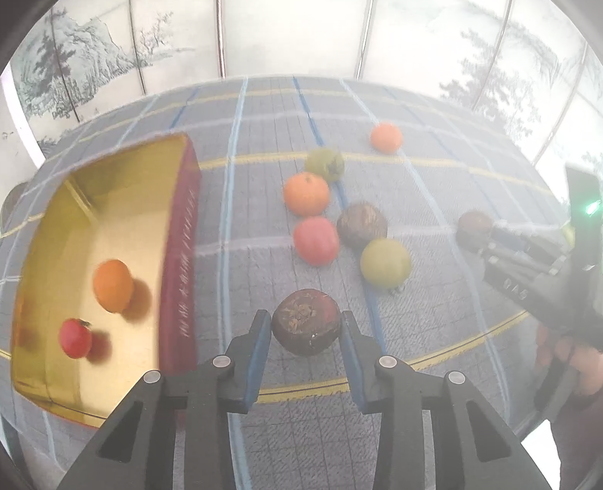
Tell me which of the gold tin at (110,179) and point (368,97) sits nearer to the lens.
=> gold tin at (110,179)
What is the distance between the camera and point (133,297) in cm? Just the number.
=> 14.6
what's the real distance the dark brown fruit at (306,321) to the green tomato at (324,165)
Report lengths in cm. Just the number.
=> 13.9
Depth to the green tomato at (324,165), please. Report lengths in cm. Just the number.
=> 19.7
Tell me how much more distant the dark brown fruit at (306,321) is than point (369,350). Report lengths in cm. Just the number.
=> 2.6
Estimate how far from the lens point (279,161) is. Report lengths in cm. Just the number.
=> 23.7
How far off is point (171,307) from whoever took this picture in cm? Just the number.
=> 10.7
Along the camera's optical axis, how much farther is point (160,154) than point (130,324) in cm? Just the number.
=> 5.8
